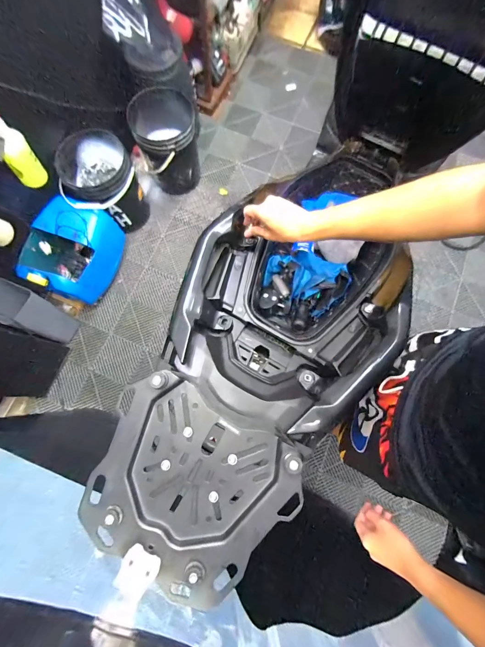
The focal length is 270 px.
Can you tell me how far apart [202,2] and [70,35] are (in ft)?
2.479

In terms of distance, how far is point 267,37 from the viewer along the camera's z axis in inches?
72.37

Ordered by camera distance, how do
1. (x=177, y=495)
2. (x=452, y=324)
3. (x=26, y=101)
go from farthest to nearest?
(x=452, y=324), (x=26, y=101), (x=177, y=495)

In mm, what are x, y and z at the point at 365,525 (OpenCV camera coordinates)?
(241, 397, 530)

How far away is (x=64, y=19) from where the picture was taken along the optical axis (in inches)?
42.24

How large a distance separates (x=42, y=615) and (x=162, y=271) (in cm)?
134.9

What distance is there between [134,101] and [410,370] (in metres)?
1.621

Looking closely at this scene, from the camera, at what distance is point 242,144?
1659 millimetres

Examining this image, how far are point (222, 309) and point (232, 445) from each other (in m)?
0.251

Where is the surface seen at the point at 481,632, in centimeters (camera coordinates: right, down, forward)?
(29.8, 38.6, 33.5)

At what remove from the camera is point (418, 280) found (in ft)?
4.815

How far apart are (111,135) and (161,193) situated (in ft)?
1.133

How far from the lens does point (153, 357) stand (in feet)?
4.502

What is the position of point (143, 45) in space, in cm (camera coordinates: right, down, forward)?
(-42.3, -119.0, 117.0)

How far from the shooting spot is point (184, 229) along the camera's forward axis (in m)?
1.545

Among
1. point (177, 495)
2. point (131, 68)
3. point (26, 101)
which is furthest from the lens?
point (131, 68)

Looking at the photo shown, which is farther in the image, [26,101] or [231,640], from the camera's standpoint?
[26,101]

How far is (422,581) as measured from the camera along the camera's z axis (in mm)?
405

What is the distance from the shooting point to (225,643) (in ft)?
1.561

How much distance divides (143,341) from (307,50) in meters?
2.201

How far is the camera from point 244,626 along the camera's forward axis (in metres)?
0.534

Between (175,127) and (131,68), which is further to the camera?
(175,127)

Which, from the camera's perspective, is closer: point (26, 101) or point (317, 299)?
point (317, 299)
